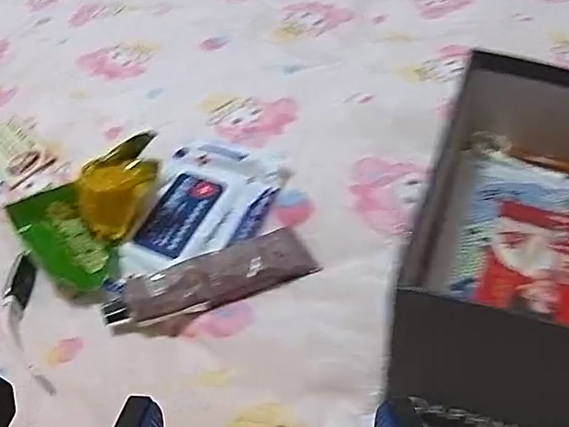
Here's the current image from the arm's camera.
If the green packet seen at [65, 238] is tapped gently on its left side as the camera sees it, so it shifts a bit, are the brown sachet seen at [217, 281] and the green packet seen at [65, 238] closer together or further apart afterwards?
Closer together.
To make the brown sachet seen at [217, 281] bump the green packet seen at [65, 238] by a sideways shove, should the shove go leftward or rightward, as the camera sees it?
Leftward.
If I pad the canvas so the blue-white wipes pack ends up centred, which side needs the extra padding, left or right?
Left.
